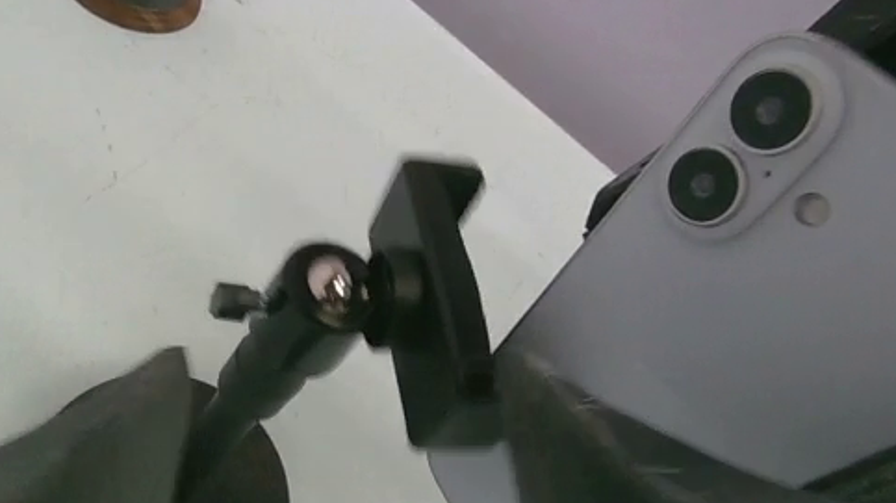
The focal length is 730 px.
With the camera held level facing south, which way from centre lies the brown-based stand at (162, 2), west or east?
A. east
B. west
Answer: A. east
From the camera's view, to sweep the phone away from the gripper, do you sweep to the left?
A. yes
B. no
Answer: B. no
